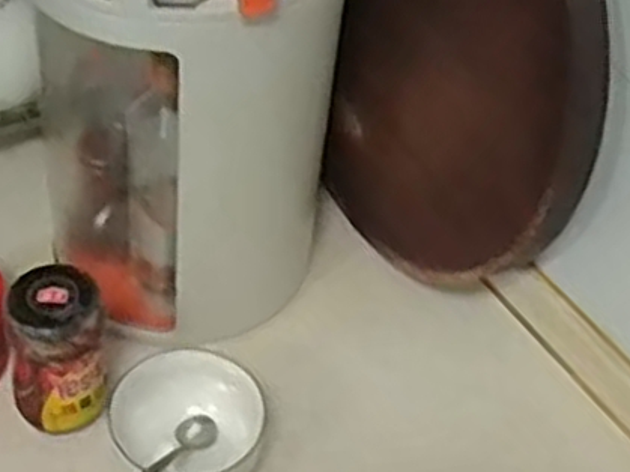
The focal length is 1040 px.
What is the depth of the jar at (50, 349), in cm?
74.5
